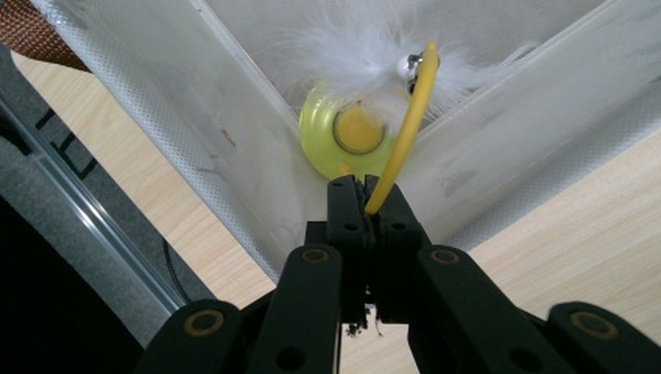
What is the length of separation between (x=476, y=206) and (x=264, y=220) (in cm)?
8.2

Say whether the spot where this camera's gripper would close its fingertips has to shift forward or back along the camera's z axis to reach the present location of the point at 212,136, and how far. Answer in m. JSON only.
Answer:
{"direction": "forward", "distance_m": 0.038}

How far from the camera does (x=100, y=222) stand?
107.6 centimetres

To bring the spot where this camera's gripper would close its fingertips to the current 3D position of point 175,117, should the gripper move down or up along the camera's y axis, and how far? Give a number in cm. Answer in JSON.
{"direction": "up", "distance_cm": 3.4}

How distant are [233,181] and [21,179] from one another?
132.5cm

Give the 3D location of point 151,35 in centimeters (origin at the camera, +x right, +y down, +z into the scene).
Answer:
(-8.8, -7.5, 16.6)

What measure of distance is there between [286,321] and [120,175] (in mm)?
351

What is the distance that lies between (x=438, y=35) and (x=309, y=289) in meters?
0.264

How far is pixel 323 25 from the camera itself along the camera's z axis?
10.88 inches

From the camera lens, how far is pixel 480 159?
0.524 ft

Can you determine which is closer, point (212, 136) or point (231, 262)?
point (212, 136)

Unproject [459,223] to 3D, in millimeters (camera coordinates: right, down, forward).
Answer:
(43, 12, 112)

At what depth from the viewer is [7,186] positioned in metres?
1.077

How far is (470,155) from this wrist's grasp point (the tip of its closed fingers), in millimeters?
94

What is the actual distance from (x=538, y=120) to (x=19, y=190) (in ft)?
4.697

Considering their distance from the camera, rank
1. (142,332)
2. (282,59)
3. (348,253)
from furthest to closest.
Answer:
(142,332) → (282,59) → (348,253)

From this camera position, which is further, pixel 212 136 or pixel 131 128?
pixel 131 128

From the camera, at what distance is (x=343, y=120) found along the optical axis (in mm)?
250

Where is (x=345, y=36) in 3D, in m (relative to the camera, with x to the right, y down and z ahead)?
(0.012, -0.123, 0.276)

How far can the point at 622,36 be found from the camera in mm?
176

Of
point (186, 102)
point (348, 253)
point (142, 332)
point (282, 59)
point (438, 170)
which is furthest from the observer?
point (142, 332)

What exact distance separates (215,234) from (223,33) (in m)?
0.189

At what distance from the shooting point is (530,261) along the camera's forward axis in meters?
0.312

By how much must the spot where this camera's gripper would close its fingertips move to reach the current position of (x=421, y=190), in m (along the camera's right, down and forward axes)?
(0.039, -0.006, 0.068)

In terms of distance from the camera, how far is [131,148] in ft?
1.084

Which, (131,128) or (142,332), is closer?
(131,128)

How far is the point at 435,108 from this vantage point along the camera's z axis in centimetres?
28.4
